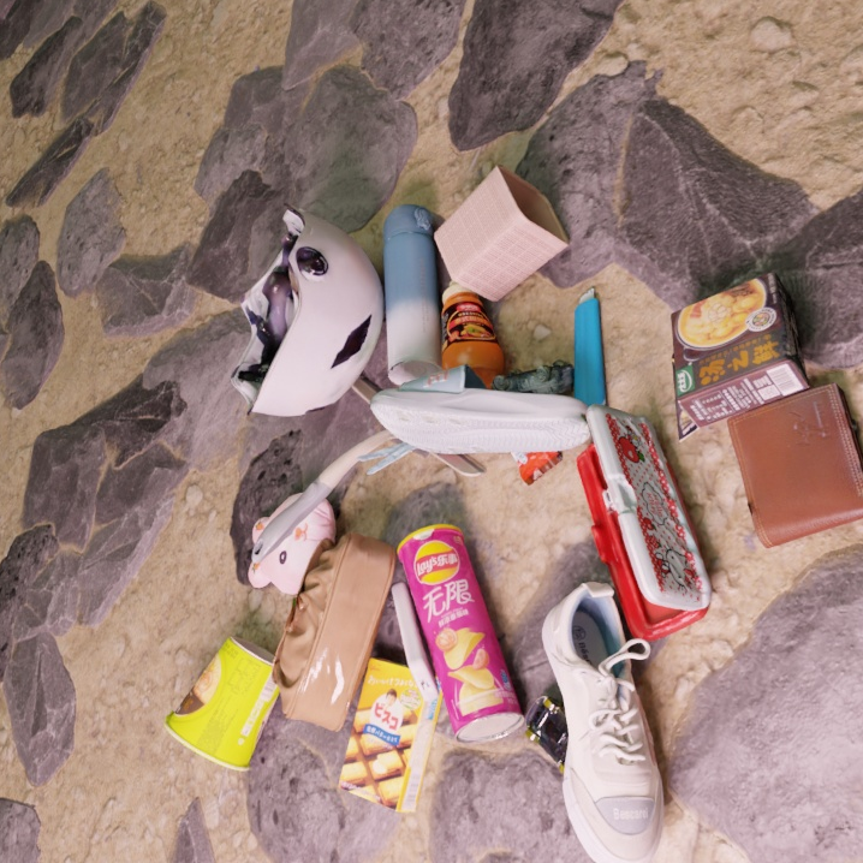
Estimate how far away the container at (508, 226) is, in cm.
120.6
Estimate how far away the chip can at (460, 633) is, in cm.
109.3
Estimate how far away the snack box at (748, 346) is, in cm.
98.3
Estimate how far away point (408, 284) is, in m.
1.251
